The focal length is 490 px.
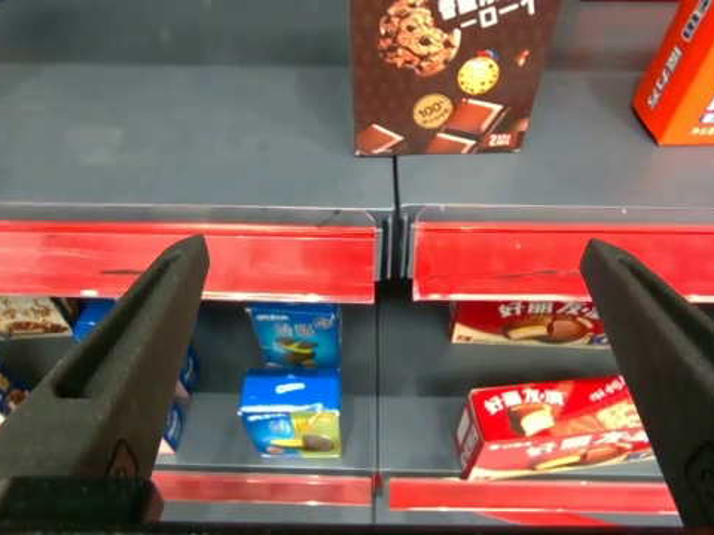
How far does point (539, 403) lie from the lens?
18.75 inches

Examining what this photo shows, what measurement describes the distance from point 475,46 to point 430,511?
52.1cm

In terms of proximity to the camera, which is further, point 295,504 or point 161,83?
point 295,504

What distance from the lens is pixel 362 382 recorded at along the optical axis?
2.019ft

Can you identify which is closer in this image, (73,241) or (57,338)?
(73,241)

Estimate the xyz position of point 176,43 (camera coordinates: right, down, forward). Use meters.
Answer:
(-0.130, -0.162, 0.352)

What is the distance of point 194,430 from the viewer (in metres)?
0.58

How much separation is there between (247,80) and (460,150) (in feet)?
0.50

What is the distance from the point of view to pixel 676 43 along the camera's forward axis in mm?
242

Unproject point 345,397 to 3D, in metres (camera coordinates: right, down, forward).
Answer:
(-0.014, 0.162, 0.605)

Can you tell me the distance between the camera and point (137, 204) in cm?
24.8

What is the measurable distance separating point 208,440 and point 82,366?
54.2 centimetres

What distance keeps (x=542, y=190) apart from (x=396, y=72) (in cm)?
9.3

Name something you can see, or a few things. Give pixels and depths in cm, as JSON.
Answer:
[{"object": "red price rail", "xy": [262, 260], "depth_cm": 24.6}, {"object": "brown cookie box", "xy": [452, 75], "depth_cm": 22.6}]

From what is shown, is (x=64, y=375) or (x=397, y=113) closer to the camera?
(x=64, y=375)

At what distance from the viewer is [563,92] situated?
29.5cm

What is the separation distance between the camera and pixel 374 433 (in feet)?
1.90

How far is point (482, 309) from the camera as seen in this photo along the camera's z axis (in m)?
0.60
